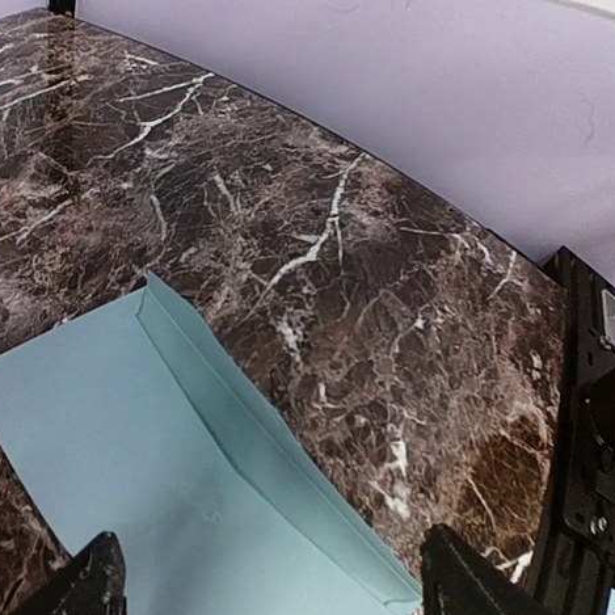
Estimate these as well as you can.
Prompt: How much left-right adjustment before the fingers are lined up with the teal envelope?
Response: 62 millimeters to the left.

Prompt: What is the forward (approach-axis) distance from the jaw tips to the teal envelope?
Response: About 95 millimeters.

